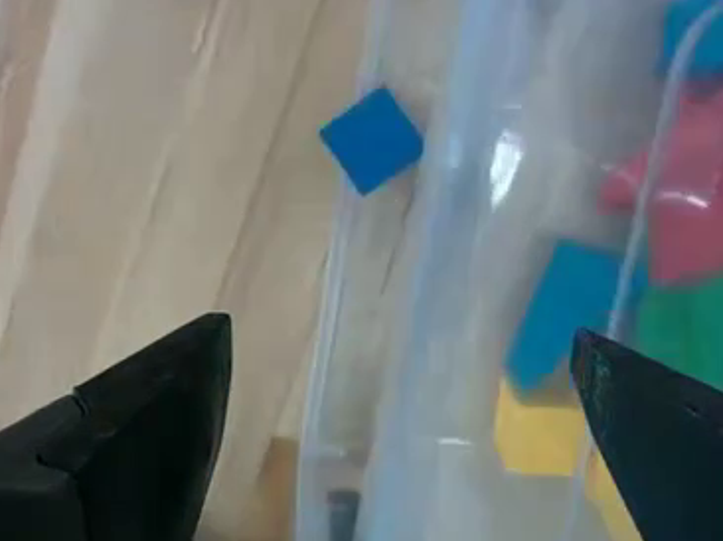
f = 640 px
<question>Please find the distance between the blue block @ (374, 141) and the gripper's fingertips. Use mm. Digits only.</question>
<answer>171</answer>
